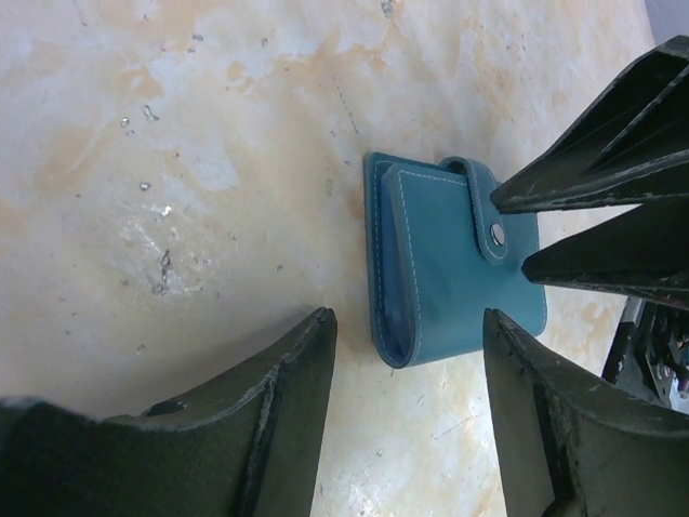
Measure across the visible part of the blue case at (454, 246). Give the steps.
Actual size ≈ 8.2 cm
Edge pixels: (450, 158), (460, 353)
Apparent size = √((460 − 450)² + (353 − 158)²) = 195 px
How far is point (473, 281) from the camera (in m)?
0.19
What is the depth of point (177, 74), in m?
0.12
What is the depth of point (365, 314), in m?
0.17
